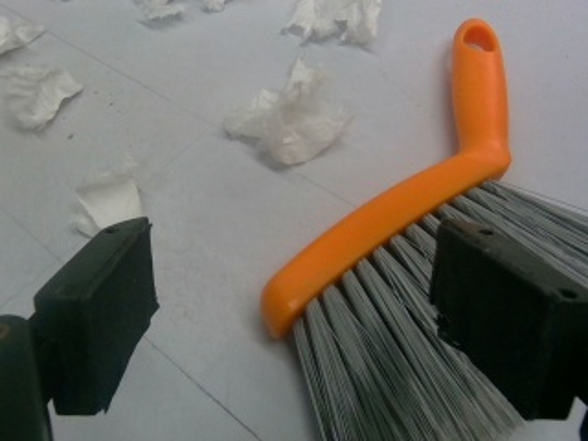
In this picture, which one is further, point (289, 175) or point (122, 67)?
point (122, 67)

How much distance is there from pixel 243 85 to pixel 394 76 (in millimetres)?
80

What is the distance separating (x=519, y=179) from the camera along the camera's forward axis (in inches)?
7.20

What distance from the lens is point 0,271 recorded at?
5.62 inches

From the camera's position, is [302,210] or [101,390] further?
[302,210]

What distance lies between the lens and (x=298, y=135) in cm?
18.1

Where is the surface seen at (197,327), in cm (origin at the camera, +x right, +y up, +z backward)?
(-3.4, -3.7, -13.7)

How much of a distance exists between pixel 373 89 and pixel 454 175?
7.3 cm

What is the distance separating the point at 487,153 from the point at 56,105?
0.20 meters

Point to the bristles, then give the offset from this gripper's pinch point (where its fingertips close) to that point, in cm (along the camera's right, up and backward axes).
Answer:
[383, 350], offset (3.0, -3.5, -1.7)

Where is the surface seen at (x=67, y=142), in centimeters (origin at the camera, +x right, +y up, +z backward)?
(-10.7, 3.7, -17.9)

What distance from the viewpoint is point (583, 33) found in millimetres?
248

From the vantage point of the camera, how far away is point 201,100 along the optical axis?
7.84 inches

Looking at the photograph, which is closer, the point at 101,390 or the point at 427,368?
the point at 101,390

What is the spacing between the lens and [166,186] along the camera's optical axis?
0.553ft

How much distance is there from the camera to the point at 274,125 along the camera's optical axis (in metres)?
0.18

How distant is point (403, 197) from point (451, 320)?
74mm

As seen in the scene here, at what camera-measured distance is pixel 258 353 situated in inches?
5.27
